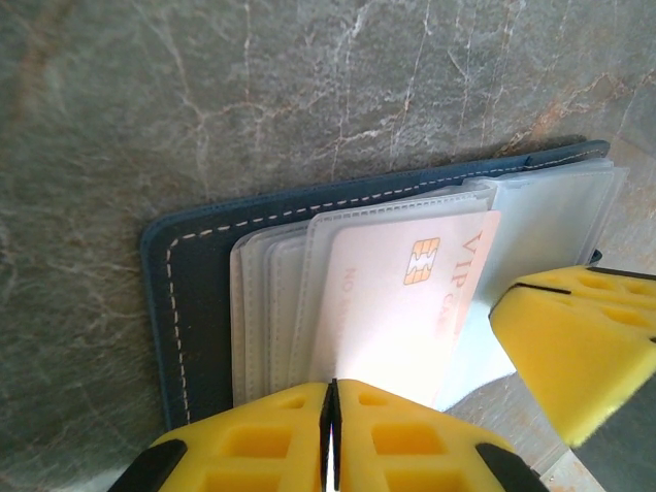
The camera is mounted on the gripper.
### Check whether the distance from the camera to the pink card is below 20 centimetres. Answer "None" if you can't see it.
yes

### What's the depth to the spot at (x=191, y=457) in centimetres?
about 5.8 centimetres

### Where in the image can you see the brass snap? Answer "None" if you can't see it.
None

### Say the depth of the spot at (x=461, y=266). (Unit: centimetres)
about 10.6 centimetres

